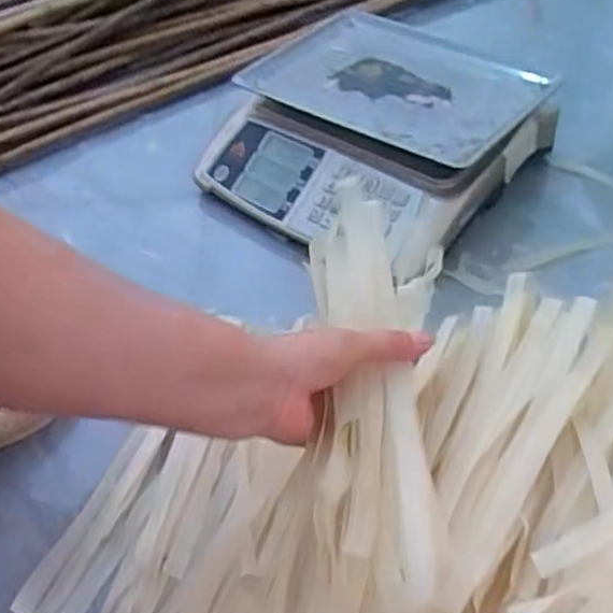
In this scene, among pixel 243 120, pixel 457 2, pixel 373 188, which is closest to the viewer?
pixel 373 188

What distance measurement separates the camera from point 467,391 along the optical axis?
0.575 meters

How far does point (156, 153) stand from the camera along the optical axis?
1046 mm

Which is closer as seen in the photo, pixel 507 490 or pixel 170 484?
pixel 507 490

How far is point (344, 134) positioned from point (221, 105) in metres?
0.253

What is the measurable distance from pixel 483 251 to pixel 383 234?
12.5 cm

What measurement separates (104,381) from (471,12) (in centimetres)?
121.1

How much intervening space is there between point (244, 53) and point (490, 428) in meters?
0.800

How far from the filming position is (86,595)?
0.556m

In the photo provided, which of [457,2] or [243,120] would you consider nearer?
[243,120]

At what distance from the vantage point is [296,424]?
0.442m

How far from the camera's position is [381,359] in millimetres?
469

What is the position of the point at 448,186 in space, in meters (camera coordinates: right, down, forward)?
(0.157, -0.131, 0.790)

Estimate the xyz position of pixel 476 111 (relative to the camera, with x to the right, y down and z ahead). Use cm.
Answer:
(20.4, -23.2, 86.1)

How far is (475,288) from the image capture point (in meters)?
0.778

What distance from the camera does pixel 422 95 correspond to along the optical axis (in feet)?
2.931

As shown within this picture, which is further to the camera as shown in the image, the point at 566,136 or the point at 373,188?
the point at 566,136

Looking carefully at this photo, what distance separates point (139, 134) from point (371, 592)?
82.8 centimetres

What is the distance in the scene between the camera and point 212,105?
3.369 feet

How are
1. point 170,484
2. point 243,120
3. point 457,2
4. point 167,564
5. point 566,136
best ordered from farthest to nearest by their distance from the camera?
point 457,2 → point 566,136 → point 243,120 → point 170,484 → point 167,564

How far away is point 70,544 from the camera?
585 mm

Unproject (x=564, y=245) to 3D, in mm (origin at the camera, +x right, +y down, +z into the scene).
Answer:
(299, -70, 819)

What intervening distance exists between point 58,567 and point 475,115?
2.138ft
